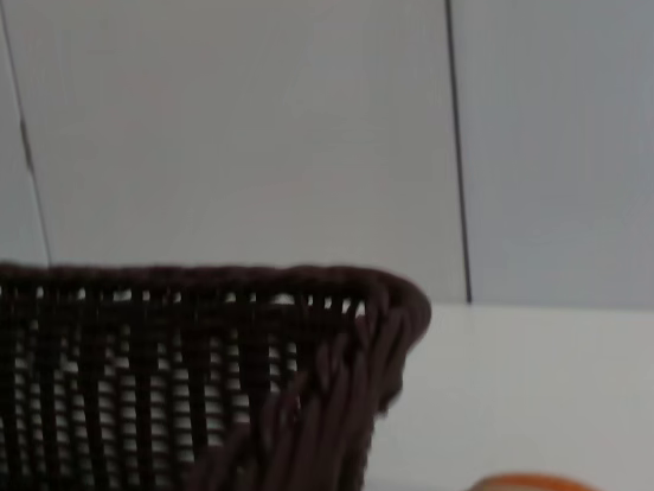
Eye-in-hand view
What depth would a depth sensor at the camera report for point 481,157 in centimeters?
Approximately 55.5 cm
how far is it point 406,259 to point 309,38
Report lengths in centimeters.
Approximately 19.6 cm
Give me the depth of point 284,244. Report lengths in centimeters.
Approximately 63.7 cm
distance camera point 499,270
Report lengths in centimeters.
Approximately 58.2 cm
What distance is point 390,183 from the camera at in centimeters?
Approximately 58.7 cm
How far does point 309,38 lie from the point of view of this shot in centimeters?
Approximately 56.9 cm
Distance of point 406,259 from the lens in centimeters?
Approximately 60.3 cm
